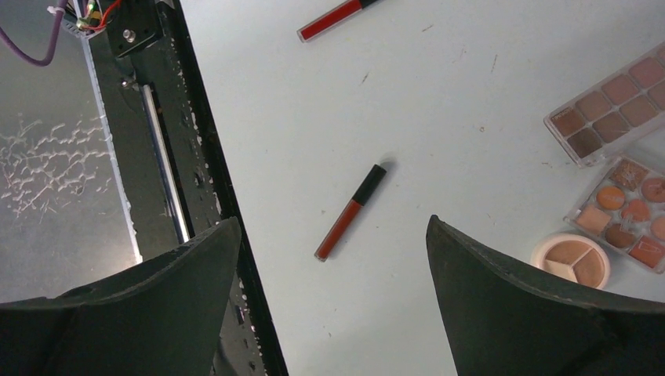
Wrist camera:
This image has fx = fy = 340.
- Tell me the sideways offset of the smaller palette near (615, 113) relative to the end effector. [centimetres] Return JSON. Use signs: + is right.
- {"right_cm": 21.9}
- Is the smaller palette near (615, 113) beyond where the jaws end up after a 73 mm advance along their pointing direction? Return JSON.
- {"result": true}
